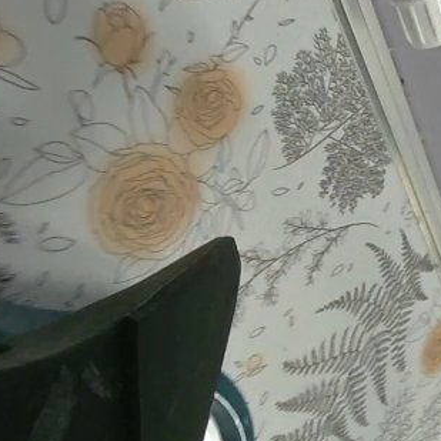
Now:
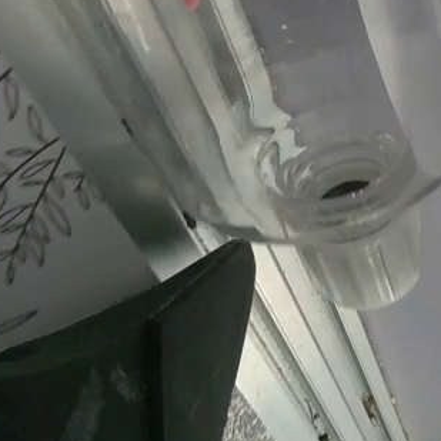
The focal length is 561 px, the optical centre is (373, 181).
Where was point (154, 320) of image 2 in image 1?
on the gripper
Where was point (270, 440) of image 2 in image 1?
[390, 160]
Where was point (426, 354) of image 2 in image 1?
out of view
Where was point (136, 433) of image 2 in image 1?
on the gripper
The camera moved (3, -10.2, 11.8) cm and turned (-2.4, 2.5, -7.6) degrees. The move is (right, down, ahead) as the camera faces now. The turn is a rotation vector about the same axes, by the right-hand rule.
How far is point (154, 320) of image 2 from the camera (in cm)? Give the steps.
Match in image 1: it moves with the camera, so can't triangulate
Depth ≈ 8.9 cm
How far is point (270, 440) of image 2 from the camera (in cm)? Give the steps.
Match in image 1: (390, 160)
Lens distortion: small
Without the rotation = (390, 160) rotated by (2.4, -2.5, 7.6) degrees = (370, 137)
Disparity in y = 137 − 440 = -303 px
Pixels from centre = 137 − 181 = -44 px
Depth = (focal length × move down − pixels from centre × move ahead) / disparity = (561 × (-10.2) − (-44) × 11.8) / (-303) = (-5722.2 − (-519.2)) / (-303) = -5203 / (-303) = 17.2 cm
